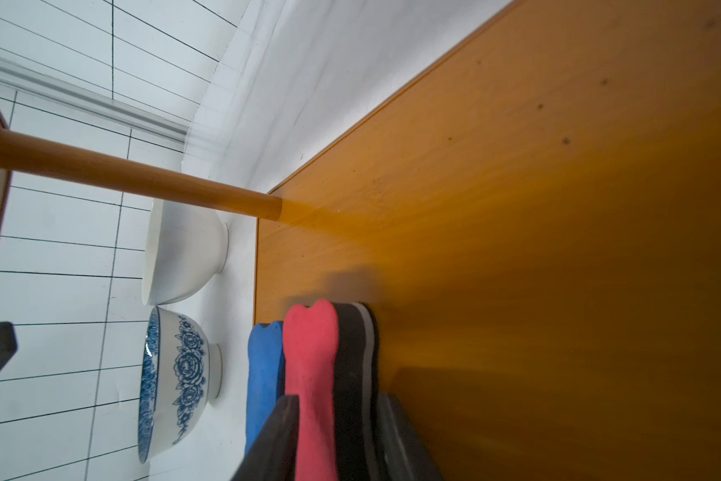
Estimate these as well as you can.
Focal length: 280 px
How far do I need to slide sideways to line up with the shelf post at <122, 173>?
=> Left by 4.2 inches
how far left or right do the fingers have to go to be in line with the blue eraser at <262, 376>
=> Left by 1.4 inches
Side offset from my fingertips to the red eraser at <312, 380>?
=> Left by 0.4 inches
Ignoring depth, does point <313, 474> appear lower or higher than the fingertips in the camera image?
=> Lower
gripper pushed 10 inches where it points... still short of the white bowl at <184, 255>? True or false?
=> False
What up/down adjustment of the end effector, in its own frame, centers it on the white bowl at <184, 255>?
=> Down by 1.1 inches
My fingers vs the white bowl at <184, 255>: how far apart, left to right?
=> Left by 5.5 inches
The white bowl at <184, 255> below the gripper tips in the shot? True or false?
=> False
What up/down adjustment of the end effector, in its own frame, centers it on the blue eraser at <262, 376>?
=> Down by 0.8 inches
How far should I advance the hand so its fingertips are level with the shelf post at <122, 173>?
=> Approx. 3.0 inches
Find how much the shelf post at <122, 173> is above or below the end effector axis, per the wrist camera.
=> Up by 2.3 inches
